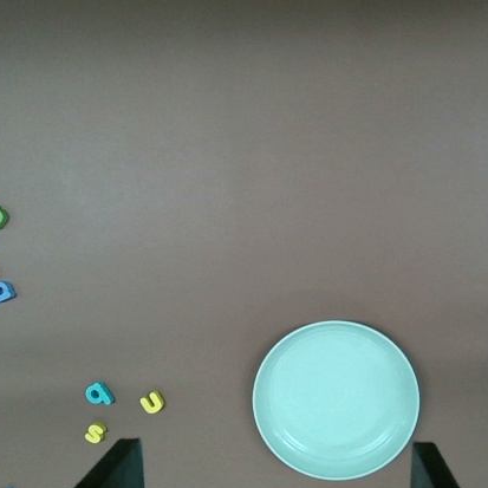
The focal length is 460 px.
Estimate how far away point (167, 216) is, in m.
0.548
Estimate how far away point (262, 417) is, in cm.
55.5
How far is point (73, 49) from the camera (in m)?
0.527
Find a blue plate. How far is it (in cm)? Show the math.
Position in the image: (336, 389)
Endpoints: (253, 400), (418, 400)
Span in the image = 418 - 253 = 165 px
Real span: about 19.7 cm
Depth = focal length * real span / span in the image = 460 * 19.7 / 165 = 54.9 cm
